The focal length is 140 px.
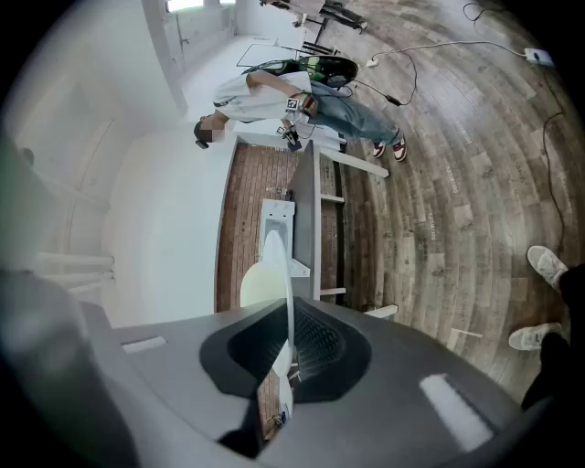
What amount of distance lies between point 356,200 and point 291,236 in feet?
3.097

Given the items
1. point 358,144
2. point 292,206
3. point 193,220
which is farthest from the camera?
point 358,144

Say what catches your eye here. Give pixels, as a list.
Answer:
- plate (276, 266)

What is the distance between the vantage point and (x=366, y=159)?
130.2 cm

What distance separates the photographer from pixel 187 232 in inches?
45.87

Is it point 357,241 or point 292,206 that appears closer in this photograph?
point 292,206

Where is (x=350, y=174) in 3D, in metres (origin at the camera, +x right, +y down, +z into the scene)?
(0.733, -0.735, 1.585)

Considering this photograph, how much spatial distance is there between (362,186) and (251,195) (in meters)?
1.231

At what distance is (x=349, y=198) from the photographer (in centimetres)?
159.6

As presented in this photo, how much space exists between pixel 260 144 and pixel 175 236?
4.827ft

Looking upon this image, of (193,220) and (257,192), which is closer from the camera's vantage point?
(193,220)

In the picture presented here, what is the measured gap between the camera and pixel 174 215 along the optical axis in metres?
1.146

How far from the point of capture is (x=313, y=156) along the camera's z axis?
2.633 feet

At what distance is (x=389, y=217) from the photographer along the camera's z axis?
102.7cm

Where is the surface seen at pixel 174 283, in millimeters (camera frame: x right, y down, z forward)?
(-1165, 507, 1066)

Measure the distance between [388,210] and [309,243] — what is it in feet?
2.745

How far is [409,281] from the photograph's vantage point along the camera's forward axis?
2.601ft

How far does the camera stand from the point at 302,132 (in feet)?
4.985
